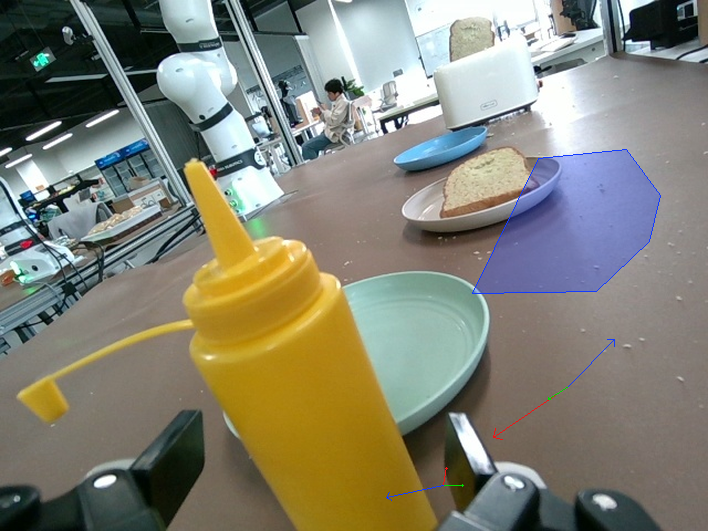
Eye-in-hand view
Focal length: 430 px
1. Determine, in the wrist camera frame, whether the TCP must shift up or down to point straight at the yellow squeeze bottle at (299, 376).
up
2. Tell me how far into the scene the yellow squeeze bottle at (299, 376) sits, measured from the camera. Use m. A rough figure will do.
approximately 0.11 meters
